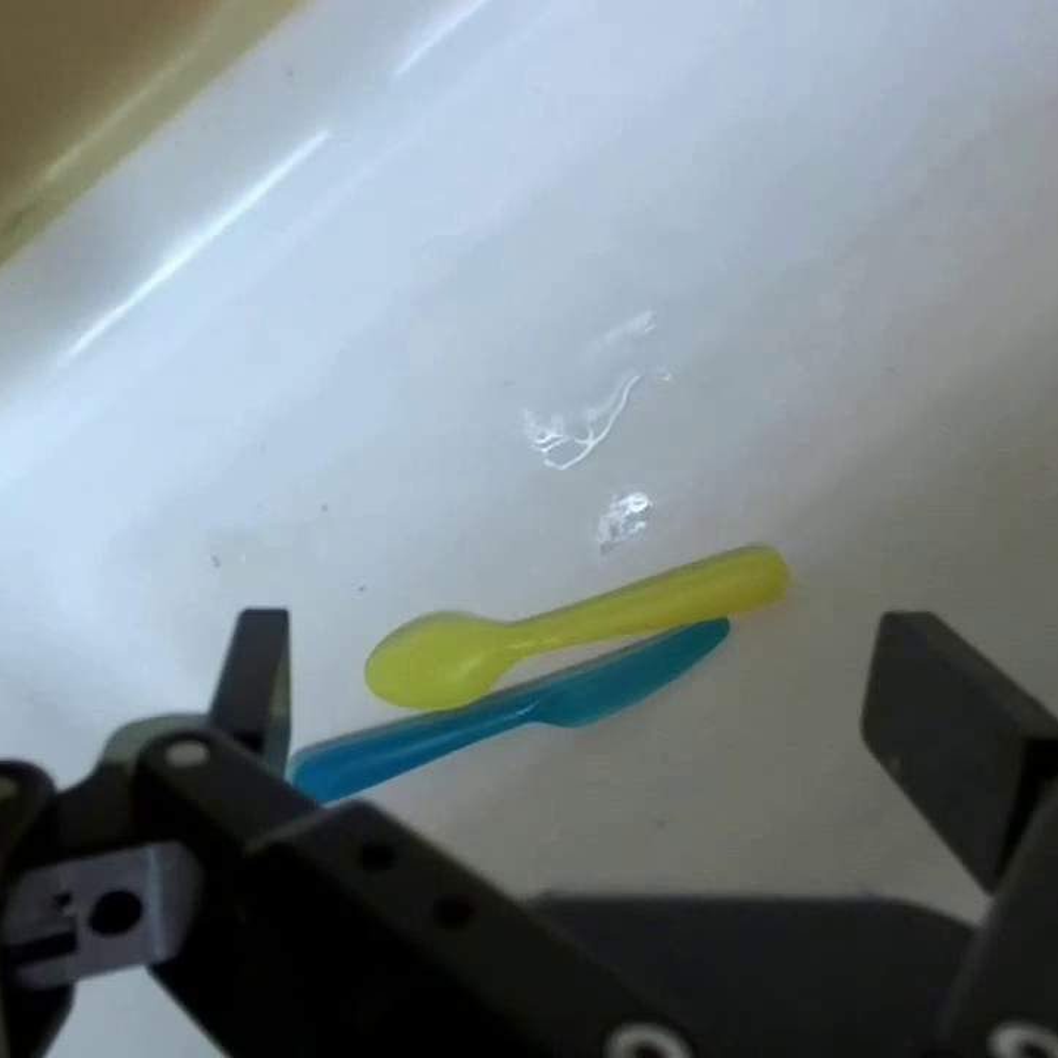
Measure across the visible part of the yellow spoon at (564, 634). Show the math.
Physical size: about 15.8 cm
Edges: (366, 677), (784, 588)
Apparent size = sqrt((784 - 366)^2 + (677 - 588)^2) = 427 px
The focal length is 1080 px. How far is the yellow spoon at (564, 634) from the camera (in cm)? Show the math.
Distance = focal length * physical size / apparent size = 1080 * 15.8 / 427 = 40.0 cm
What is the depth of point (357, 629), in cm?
38.6
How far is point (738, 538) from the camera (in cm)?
39.2
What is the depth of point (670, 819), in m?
0.437
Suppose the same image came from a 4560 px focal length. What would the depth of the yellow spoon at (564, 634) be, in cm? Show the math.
Distance = focal length * physical size / apparent size = 4560 * 15.8 / 427 = 168.7 cm
